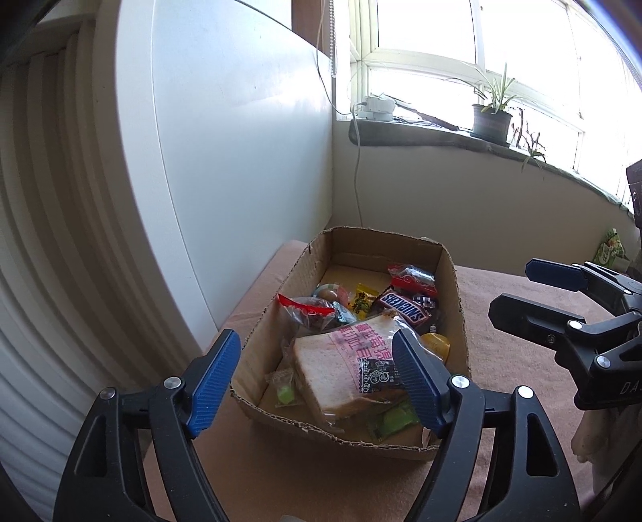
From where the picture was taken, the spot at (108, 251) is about 19 centimeters away.
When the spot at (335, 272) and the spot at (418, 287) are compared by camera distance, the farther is the spot at (335, 272).
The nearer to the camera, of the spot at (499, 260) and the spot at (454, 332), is the spot at (454, 332).
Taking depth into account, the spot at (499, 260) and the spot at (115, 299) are 102 centimeters apart.
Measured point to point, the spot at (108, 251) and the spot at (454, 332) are 35 centimeters apart.
